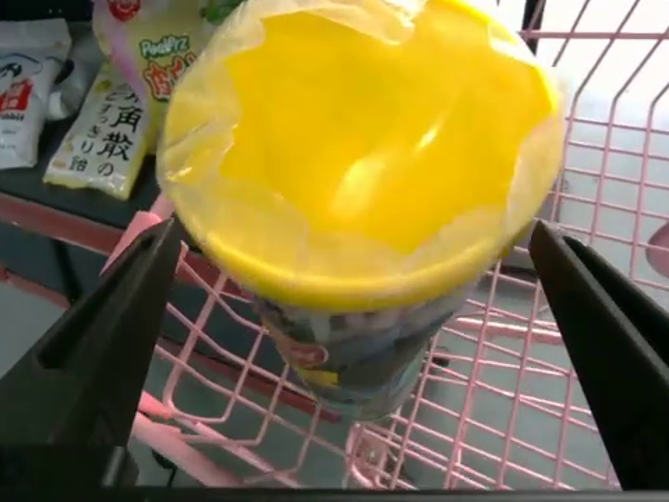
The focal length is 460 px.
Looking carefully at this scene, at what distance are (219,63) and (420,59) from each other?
34mm

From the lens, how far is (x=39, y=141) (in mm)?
576

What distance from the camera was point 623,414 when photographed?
0.09 m

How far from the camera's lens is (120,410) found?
83 mm

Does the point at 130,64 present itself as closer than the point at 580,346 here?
No

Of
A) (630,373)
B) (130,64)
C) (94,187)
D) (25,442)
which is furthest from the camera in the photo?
(94,187)

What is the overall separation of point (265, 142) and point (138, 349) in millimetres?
51

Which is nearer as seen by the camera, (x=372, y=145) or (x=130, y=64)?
(x=372, y=145)

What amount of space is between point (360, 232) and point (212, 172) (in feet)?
0.09

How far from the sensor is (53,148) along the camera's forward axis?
56.9 cm

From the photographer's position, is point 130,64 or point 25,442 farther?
point 130,64

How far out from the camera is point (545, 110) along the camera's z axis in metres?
0.08

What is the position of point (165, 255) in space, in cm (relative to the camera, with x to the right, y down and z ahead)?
(-4.1, 0.1, 10.9)

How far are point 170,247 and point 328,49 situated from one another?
0.205 feet

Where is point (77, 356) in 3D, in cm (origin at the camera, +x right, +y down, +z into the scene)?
(-4.4, 1.8, 7.6)

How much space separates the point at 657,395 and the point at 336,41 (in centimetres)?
7.8

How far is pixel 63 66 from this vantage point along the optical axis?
0.59m

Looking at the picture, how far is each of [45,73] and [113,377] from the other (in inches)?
25.36

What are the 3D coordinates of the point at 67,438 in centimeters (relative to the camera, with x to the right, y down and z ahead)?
(-3.8, 2.7, 6.4)

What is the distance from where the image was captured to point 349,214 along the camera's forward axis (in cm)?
7.2

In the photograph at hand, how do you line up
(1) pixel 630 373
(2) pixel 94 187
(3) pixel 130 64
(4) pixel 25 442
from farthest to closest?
(2) pixel 94 187 → (3) pixel 130 64 → (1) pixel 630 373 → (4) pixel 25 442

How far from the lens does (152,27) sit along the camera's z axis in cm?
35.9

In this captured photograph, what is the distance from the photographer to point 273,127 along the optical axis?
0.08m
